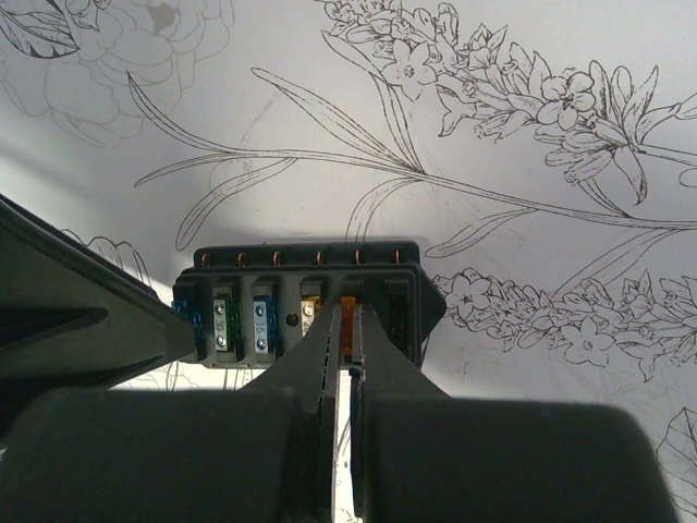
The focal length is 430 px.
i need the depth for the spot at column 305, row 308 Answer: 16.2 cm.
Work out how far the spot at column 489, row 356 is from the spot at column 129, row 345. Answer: 13.5 cm.
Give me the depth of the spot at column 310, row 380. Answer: 8.2 cm.
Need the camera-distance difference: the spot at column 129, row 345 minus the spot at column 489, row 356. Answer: -4.8 cm.
